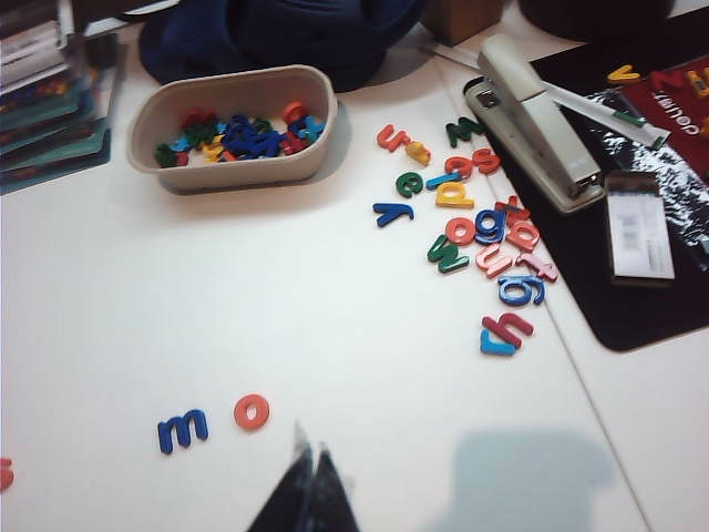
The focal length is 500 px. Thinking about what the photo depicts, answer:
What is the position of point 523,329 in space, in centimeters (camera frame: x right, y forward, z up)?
(11.4, 35.3, -4.6)

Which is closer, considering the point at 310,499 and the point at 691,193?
the point at 310,499

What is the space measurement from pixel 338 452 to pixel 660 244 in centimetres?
26.5

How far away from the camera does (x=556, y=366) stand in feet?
1.12

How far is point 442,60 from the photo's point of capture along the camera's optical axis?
20.03 inches

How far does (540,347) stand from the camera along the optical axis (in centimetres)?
35.0

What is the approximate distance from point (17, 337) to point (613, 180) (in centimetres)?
50.1

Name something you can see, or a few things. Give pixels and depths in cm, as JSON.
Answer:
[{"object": "stapler", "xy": [532, 116], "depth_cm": 39.0}, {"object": "black mat", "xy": [625, 315], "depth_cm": 34.8}]

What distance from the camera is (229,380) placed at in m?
0.38

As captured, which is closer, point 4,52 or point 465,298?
point 465,298

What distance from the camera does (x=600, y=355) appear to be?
34.0 centimetres

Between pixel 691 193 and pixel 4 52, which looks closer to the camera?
pixel 691 193

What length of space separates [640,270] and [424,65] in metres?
0.29

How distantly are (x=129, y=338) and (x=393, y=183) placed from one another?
0.26 metres

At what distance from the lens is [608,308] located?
0.35 metres

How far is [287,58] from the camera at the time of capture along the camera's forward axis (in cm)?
47.4

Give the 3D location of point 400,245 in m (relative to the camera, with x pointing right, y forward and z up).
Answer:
(0.032, 0.410, 0.015)

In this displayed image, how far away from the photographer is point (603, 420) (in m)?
0.32
